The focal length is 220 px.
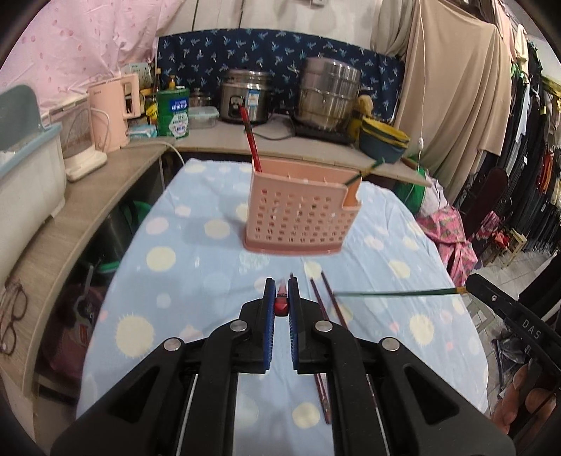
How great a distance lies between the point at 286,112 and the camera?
116.5 cm

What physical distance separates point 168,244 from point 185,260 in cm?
5.1

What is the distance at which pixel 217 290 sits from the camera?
0.982 feet

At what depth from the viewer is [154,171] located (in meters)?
0.662

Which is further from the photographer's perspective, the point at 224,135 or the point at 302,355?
the point at 224,135

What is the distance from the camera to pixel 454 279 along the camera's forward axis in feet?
2.458

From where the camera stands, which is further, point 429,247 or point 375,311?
point 429,247

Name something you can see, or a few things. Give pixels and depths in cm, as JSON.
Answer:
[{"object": "wooden counter", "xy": [217, 140], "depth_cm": 71.8}, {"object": "red chopstick", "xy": [251, 140], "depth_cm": 28.8}, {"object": "green chopstick", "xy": [395, 294], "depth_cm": 32.7}, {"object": "steel steamer pot", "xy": [328, 94], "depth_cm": 73.8}, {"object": "green can", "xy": [173, 111], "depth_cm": 60.3}, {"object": "rice cooker", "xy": [245, 96], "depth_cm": 80.2}]

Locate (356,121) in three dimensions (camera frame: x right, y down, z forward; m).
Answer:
(0.383, -0.537, 0.951)

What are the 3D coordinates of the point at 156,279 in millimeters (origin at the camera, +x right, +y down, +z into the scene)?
(-191, 79, 287)

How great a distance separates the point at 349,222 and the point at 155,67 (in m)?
1.358

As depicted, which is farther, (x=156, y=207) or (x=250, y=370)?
(x=156, y=207)

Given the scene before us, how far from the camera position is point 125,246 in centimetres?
57.1

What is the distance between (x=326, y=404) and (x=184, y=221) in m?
0.383

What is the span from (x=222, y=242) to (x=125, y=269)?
0.589 feet

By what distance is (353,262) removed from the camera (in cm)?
39.0

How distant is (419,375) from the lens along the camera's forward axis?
4.4 cm

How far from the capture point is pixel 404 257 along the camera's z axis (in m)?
0.424
